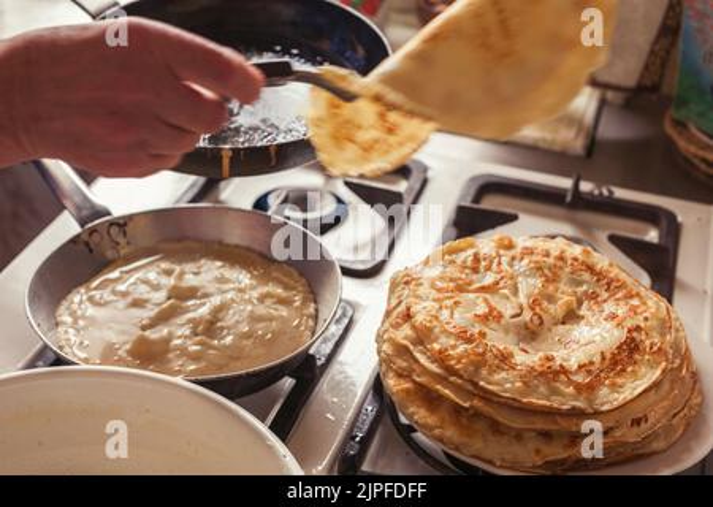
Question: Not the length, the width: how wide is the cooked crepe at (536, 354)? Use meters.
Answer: I'd say 0.227 meters.

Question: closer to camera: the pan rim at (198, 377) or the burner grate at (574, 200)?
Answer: The pan rim is the nearer one.

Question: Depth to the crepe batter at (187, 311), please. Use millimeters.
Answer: About 1084 millimeters.

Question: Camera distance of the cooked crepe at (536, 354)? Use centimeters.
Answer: The camera is 100.2 centimeters from the cooked crepe at (536, 354).

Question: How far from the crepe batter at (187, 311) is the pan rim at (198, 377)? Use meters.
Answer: Straight line: 0.106 meters.

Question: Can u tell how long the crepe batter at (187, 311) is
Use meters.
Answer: Probably 0.197 meters.

